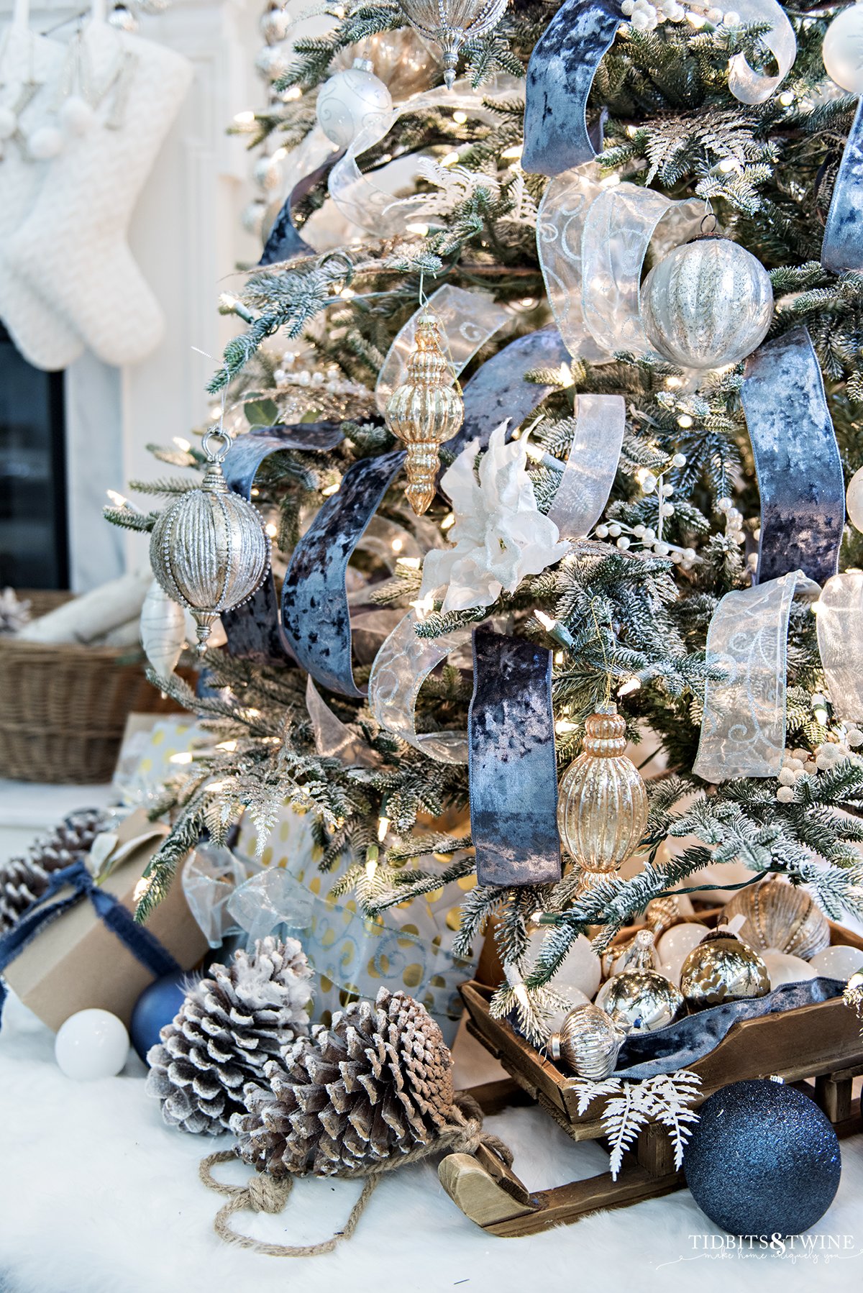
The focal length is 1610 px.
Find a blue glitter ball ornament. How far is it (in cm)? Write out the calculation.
Location: (762, 1160)
Opposite edges: (720, 1092), (806, 1228)
Size in the image = √((806 - 720)² + (1228 - 1092)²) = 161 px
True size ≈ 10.3 cm
Depth = focal length × true size / size in the image = 1610 × 10.3 / 161 = 103.0 cm
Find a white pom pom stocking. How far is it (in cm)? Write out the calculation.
Location: (103, 197)
Opposite edges: (85, 341), (129, 37)
Size in the image = √((129 - 85)² + (341 - 37)²) = 307 px
True size ≈ 38.5 cm
Depth = focal length × true size / size in the image = 1610 × 38.5 / 307 = 201.9 cm
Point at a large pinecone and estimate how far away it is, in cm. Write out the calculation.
Location: (352, 1092)
Opposite edges: (244, 1156), (443, 1040)
Size in the image = √((443 - 244)² + (1156 - 1040)²) = 230 px
True size ≈ 15.8 cm
Depth = focal length × true size / size in the image = 1610 × 15.8 / 230 = 110.6 cm
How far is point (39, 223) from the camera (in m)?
1.987
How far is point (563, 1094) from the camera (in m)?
1.055
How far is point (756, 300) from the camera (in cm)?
103.6
